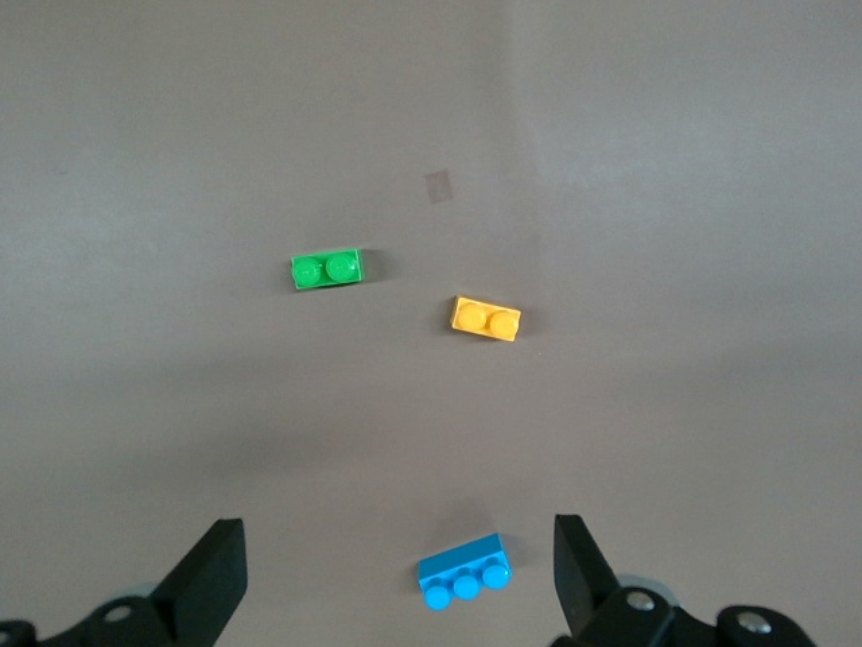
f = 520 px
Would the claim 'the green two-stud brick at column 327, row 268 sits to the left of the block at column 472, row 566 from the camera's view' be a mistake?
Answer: no
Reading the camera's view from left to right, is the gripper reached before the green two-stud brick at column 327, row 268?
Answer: no
